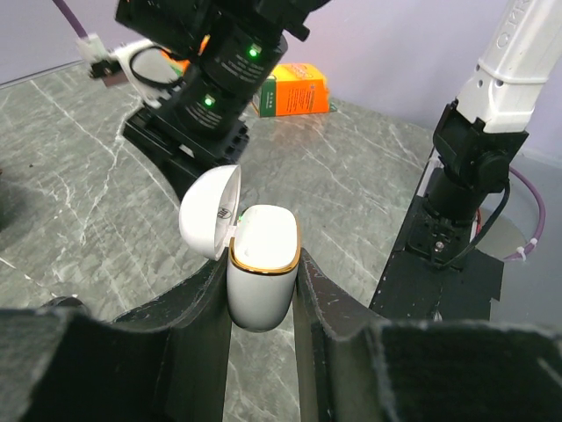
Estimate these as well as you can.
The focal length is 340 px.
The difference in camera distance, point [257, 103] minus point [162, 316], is fifty-four centimetres.
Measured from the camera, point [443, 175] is forty-three centimetres away.
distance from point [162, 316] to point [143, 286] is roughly thirty centimetres
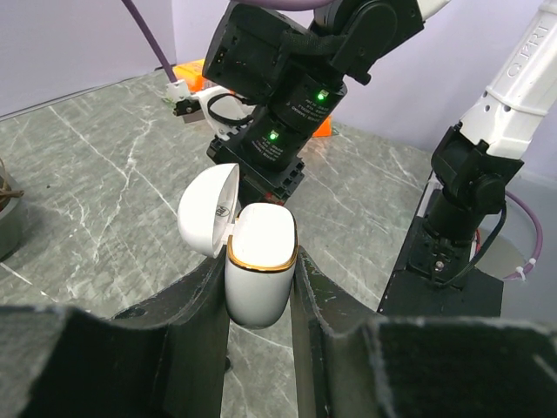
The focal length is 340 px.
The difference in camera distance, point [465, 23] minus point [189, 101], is twenty-three centimetres.
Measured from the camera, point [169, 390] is six centimetres away.
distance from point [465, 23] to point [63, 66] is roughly seventy-eight centimetres
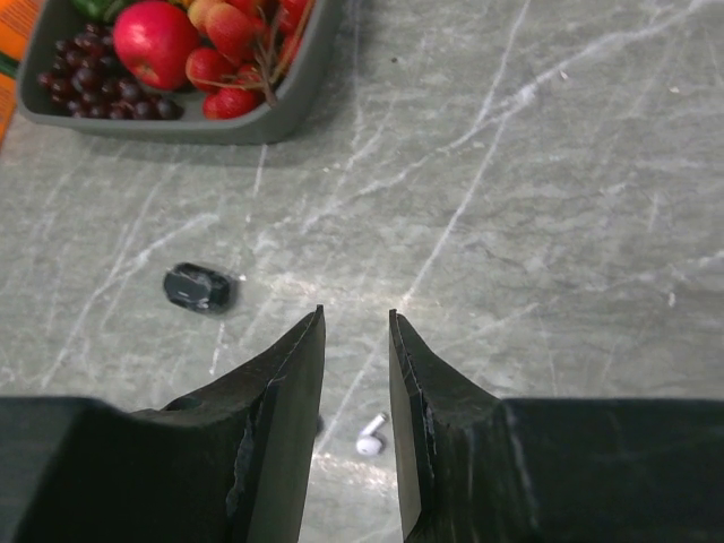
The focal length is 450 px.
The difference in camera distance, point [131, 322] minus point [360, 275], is six centimetres.
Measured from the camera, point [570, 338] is thirty centimetres away.
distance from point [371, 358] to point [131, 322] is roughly twenty-five centimetres
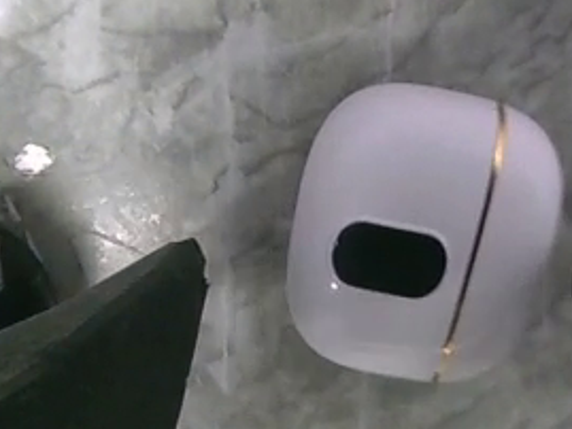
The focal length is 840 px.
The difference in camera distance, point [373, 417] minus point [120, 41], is three centimetres.
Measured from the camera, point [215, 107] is sixteen centimetres away.
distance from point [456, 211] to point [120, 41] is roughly seven centimetres
